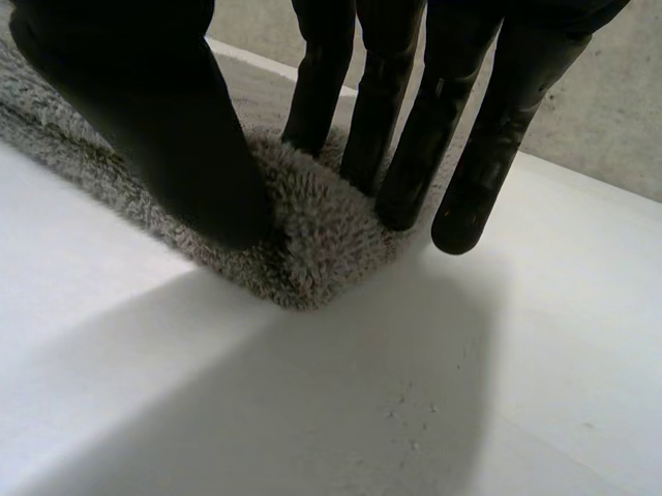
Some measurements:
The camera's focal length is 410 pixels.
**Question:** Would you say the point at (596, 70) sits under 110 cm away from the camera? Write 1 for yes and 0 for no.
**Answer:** 1

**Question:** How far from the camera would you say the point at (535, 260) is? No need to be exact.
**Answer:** approx. 20 cm

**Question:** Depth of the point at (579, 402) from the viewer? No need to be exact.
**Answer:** approx. 12 cm

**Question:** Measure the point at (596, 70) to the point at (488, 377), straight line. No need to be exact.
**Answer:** approx. 55 cm

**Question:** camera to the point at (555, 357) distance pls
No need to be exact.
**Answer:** approx. 13 cm

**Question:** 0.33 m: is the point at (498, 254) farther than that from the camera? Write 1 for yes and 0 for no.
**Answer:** 0

